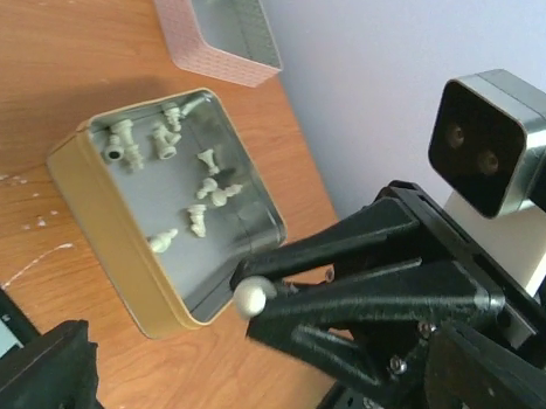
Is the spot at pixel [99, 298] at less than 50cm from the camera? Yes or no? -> Yes
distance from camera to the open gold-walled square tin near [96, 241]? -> Approximately 35.0cm
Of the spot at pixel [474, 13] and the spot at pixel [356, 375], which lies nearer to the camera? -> The spot at pixel [356, 375]
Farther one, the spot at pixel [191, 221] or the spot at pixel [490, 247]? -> The spot at pixel [191, 221]
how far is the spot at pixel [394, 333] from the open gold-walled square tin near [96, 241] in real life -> Approximately 25.2cm
